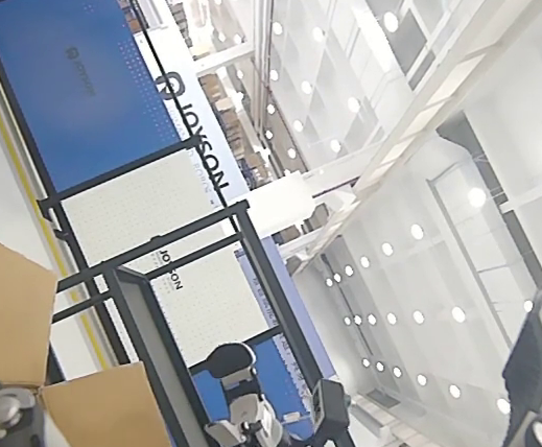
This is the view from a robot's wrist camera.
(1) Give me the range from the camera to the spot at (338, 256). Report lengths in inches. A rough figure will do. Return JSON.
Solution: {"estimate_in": 252}
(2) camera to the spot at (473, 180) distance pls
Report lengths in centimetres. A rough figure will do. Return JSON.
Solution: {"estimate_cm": 553}
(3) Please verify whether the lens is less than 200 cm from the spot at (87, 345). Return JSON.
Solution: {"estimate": false}
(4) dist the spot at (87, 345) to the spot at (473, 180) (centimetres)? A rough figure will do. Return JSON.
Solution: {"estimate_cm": 438}
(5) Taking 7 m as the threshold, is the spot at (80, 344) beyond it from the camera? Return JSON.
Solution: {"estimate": false}
